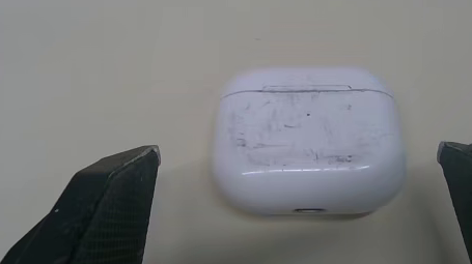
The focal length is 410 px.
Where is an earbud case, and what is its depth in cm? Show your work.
Pixel: (307, 139)
Edge pixels: (213, 141), (404, 141)
Size in the image = 404 - 213 = 191 px
Physical size: about 4.8 cm
Depth = focal length * physical size / size in the image = 410 * 4.8 / 191 = 10.3 cm
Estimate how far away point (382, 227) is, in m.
0.106
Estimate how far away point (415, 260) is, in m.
0.100
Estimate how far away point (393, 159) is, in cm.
9.7
